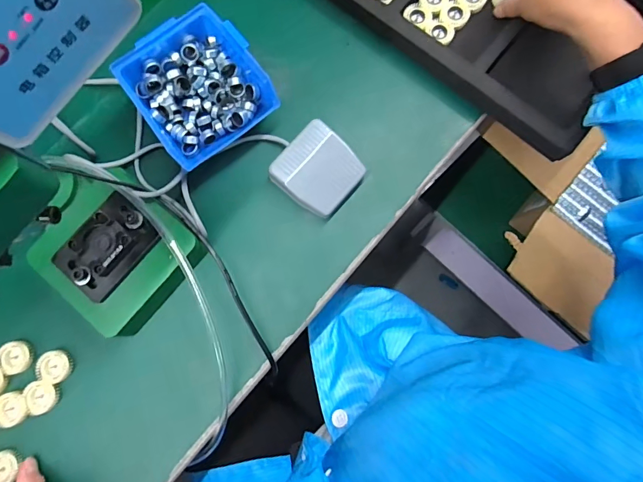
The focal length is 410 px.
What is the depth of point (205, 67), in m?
0.414
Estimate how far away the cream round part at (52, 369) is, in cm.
41.8
